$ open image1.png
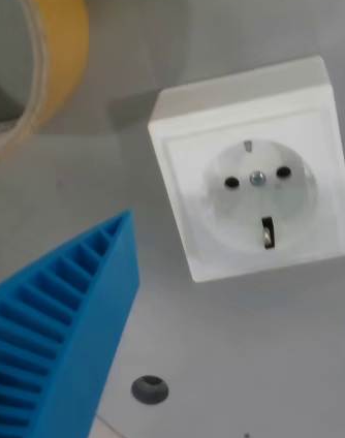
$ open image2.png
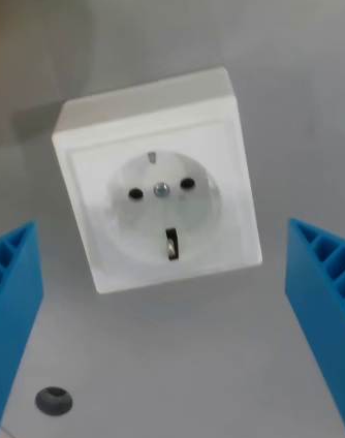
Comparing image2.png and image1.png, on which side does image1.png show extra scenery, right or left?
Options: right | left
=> left
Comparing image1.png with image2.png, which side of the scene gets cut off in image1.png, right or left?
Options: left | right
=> right
